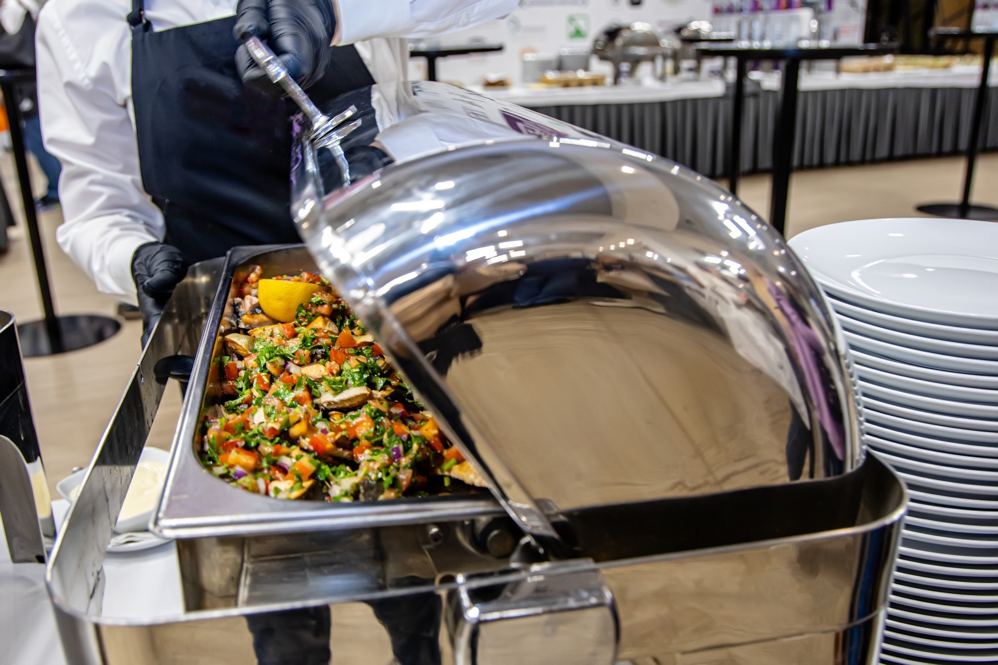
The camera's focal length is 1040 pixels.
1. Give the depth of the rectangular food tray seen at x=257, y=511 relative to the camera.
~58.8 cm
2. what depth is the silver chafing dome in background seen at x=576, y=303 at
~57.7 cm
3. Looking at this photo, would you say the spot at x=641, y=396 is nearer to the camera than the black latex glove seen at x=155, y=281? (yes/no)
Yes
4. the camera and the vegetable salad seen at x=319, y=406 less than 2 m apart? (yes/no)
Yes
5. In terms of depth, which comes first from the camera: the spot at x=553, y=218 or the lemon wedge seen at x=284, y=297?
The spot at x=553, y=218
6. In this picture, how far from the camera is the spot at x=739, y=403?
~59.1 cm
